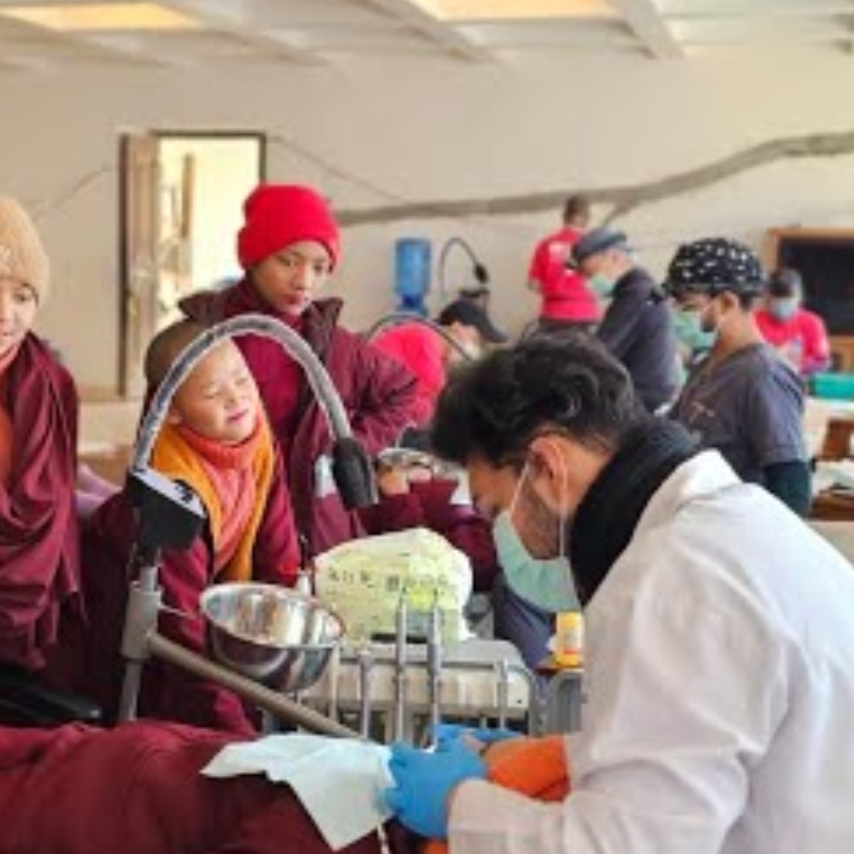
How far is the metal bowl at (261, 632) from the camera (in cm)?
212.9
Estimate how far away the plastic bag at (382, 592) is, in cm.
244.7
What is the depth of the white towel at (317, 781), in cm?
164.1
